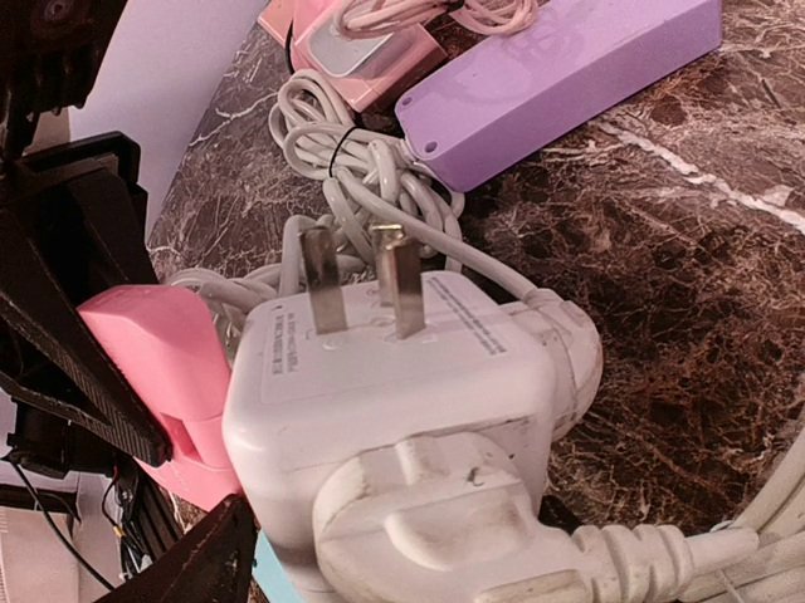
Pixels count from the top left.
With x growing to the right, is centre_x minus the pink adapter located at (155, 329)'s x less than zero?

no

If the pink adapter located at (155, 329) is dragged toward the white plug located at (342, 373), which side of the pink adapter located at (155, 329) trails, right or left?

left

